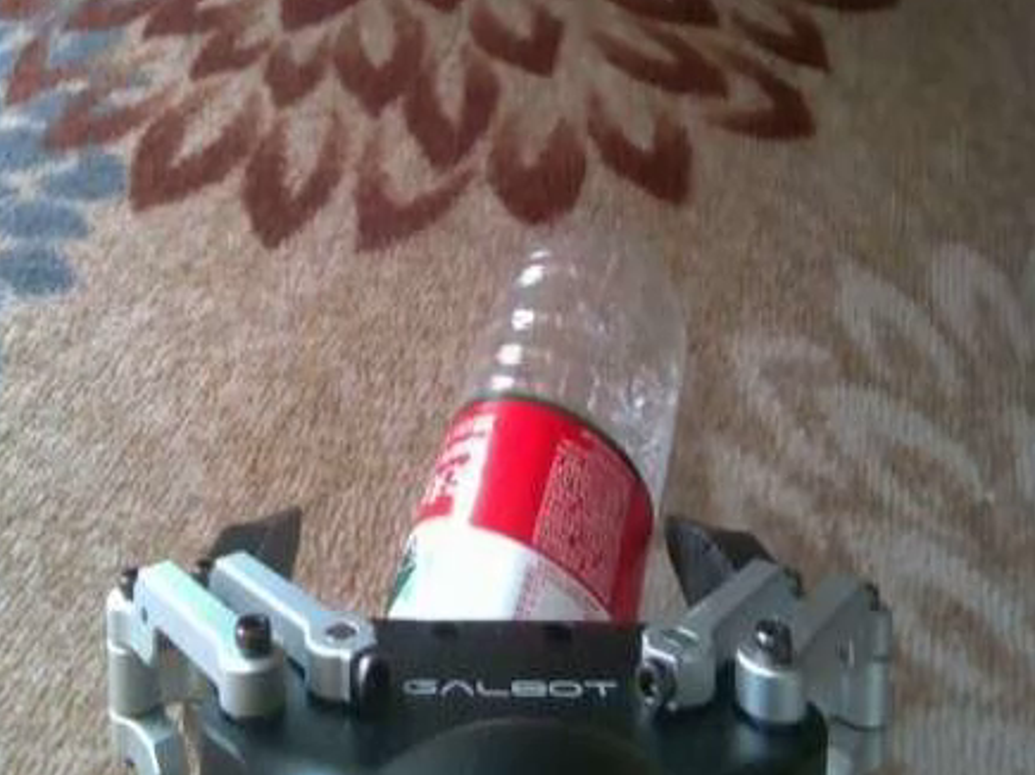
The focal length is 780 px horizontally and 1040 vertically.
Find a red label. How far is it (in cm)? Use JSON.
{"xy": [527, 471], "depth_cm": 19.5}
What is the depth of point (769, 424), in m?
0.278
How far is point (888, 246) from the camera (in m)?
0.327
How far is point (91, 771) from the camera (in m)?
0.217
